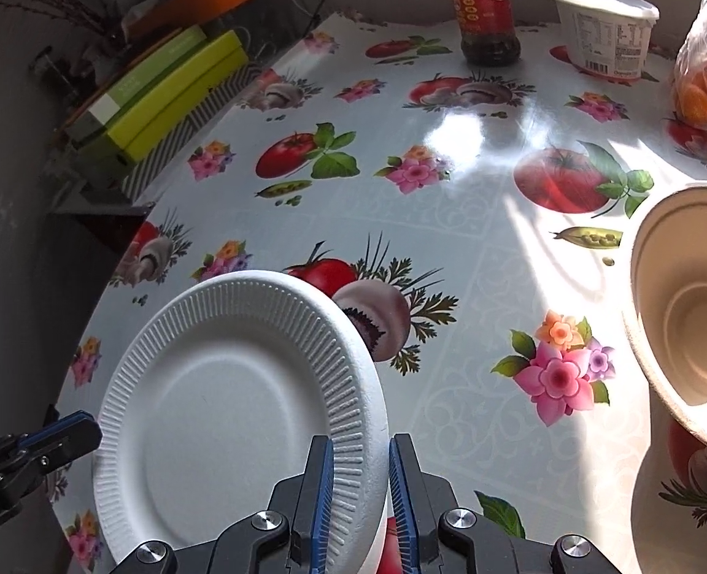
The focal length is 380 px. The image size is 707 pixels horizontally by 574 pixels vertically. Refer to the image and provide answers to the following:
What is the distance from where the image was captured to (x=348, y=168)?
0.302 meters

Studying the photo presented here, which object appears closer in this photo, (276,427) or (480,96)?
(276,427)

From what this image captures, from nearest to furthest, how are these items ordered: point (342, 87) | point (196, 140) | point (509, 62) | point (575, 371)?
1. point (575, 371)
2. point (509, 62)
3. point (342, 87)
4. point (196, 140)

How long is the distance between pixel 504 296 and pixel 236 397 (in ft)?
0.474

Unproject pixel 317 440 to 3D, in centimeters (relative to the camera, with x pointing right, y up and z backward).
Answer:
(-1.1, -4.7, -11.0)

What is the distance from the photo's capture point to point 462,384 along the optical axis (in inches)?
6.79

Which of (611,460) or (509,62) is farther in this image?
(509,62)

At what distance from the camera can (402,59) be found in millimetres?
413

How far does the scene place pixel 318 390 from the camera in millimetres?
140

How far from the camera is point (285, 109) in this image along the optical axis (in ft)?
1.382

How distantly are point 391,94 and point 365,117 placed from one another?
0.048m

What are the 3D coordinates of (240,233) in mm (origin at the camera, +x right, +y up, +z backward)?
(-94, 47, -306)

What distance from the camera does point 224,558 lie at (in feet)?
0.186

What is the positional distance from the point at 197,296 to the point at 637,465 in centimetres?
22.7

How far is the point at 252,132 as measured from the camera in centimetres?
41.1

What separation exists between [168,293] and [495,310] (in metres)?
0.262

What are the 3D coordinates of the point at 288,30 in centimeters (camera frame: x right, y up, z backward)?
(-12.9, 52.9, -63.3)

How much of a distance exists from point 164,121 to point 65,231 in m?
0.703

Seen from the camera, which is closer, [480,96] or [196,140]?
[480,96]

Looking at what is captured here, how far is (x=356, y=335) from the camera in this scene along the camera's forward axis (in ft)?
0.457

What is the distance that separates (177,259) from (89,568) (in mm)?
284

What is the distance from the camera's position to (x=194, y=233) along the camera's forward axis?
33.6cm

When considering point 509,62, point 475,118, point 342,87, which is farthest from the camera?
point 342,87
